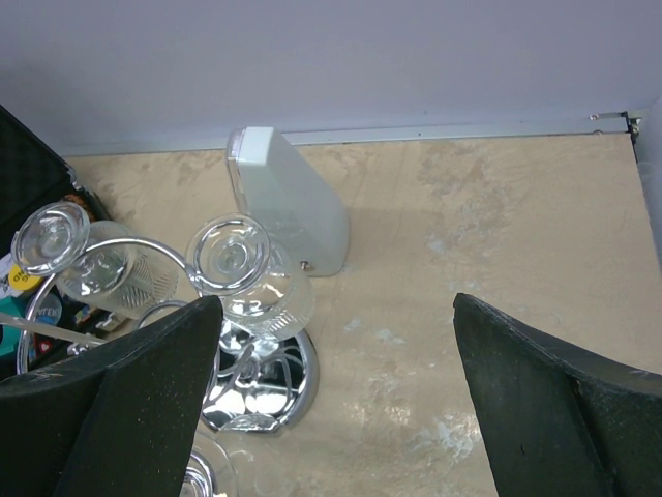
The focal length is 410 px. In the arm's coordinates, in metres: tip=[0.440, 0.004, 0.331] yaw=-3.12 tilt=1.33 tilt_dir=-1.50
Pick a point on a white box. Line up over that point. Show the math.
White box: pixel (283, 201)
Going straight down, the gripper lands at: (392, 399)
Offset right in the image ≈ -0.077 m
Offset up in the image ≈ 0.150 m
Image right, in the arm's axes = (cos(yaw), sin(yaw)) = (cos(-3.12), sin(-3.12)) = (-1.000, -0.022)
Image up, in the arm's axes = (-sin(yaw), cos(yaw)) = (0.022, -1.000)
Move = offset right · image right + offset up · image up = -0.077 · (-1.000, -0.022) + 0.150 · (0.022, -1.000) = (0.080, -0.148) m
New position = tip + move = (0.440, 0.004) + (0.080, -0.148) = (0.520, -0.144) m
Distance to move = √(0.080² + (-0.148)²) = 0.168 m
Lined up to begin with (within 0.02 m)? 0.168 ≥ 0.02, so no
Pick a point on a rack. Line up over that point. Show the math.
Rack: pixel (258, 383)
Going straight down, the gripper lands at: (392, 399)
Offset right in the image ≈ -0.141 m
Offset up in the image ≈ 0.015 m
Image right, in the arm's axes = (cos(yaw), sin(yaw)) = (cos(-3.12), sin(-3.12)) = (-1.000, -0.022)
Image up, in the arm's axes = (-sin(yaw), cos(yaw)) = (0.022, -1.000)
Move = offset right · image right + offset up · image up = -0.141 · (-1.000, -0.022) + 0.015 · (0.022, -1.000) = (0.141, -0.012) m
New position = tip + move = (0.440, 0.004) + (0.141, -0.012) = (0.581, -0.008) m
Distance to move = √(0.141² + (-0.012)²) = 0.142 m
Lined up to begin with (within 0.02 m)? 0.142 ≥ 0.02, so no
